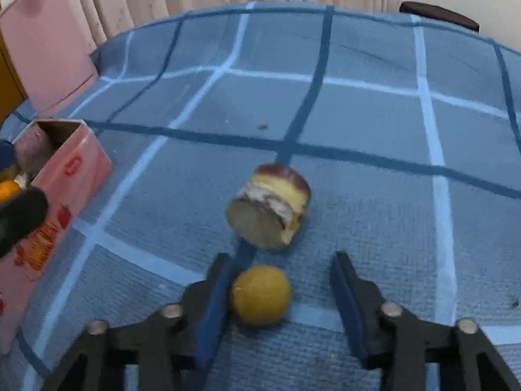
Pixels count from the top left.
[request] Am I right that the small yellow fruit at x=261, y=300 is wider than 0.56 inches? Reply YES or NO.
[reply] YES.
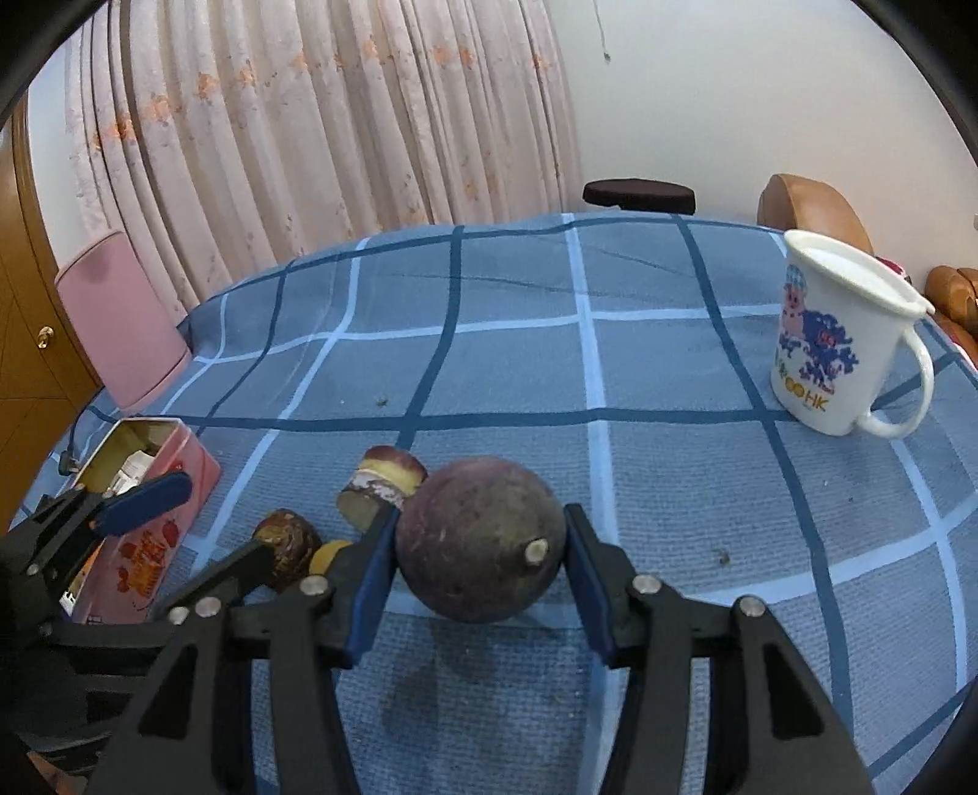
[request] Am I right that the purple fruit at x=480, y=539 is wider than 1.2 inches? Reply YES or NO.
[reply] YES.
